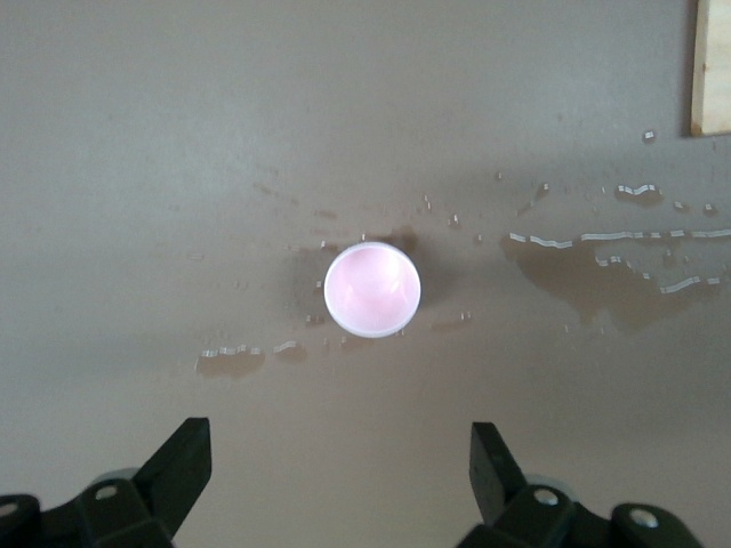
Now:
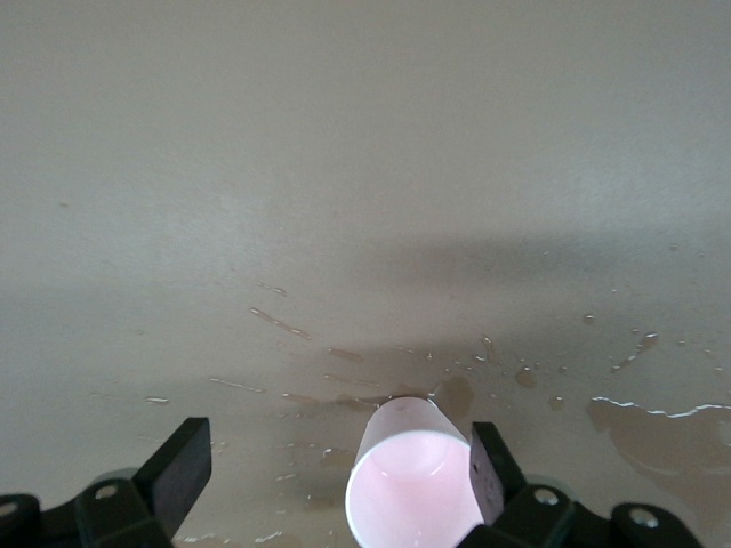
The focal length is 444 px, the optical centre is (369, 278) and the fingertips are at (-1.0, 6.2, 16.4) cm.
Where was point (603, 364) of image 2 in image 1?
[510, 210]
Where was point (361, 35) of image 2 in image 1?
out of view
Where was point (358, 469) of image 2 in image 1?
[331, 272]
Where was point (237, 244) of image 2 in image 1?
[240, 138]
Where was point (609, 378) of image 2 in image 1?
[515, 220]
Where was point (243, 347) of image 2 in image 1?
[251, 214]
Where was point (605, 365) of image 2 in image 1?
[512, 211]
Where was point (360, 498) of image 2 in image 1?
[334, 295]
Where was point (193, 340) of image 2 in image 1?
[214, 211]
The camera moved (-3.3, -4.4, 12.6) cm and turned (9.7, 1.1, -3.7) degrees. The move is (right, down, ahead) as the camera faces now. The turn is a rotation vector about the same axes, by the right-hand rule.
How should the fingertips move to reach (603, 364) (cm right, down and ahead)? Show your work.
In image 1: (510, 210)
Lens distortion: small
Corrected for the turn = (510, 210) rotated by (-9.7, -1.1, 3.7) degrees = (501, 295)
Shift in x = 501 − 603 = -102 px
Pixels from centre = 501 − 369 = 132 px
Depth = (focal length × move right − pixels from centre × move ahead) ÷ shift = (444 × (-3.3) − 132 × 12.6) ÷ (-102) = (-1465.2 − 1663.2) ÷ (-102) = -3128.4 ÷ (-102) = 30.7 cm
Right of the camera ≈ 16.4 cm
Down from the camera ≈ 6.0 cm
Offset = (right, down, depth) − fingertips = (16.4, 6.0, 30.7) − (-1.0, 6.2, 16.4) = (17.4, -0.2, 14.3) cm
Between the fingers? no
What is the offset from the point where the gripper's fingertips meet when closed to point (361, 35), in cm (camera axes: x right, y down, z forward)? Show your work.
In image 1: out of view, so can't triangulate
Estimated depth ≈ 28.5 cm
Right of the camera = (x − centre x) × depth ÷ focal length = (361 − 369) × 28.5 ÷ 444 = -0.5 cm
Down from the camera = (y − centre y) × depth ÷ focal length = (35 − 278) × 28.5 ÷ 444 = -15.6 cm
Offset = (right, down, depth) − fingertips = (-0.5, -15.6, 28.5) − (-1.0, 6.2, 16.4) = (0.5, -21.8, 12.1) cm
Between the fingers? no
